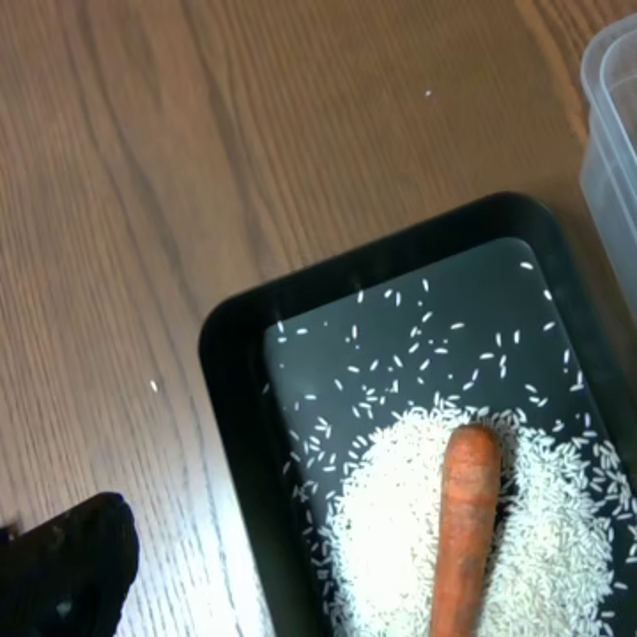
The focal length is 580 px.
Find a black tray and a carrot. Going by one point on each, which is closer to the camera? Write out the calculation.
Black tray: at (273, 365), depth ≈ 31.9 cm
Carrot: at (473, 459), depth ≈ 26.7 cm
Compare the depths: 26.7 < 31.9
Answer: carrot
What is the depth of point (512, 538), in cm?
28.4
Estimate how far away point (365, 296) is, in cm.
31.6
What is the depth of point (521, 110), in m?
0.322
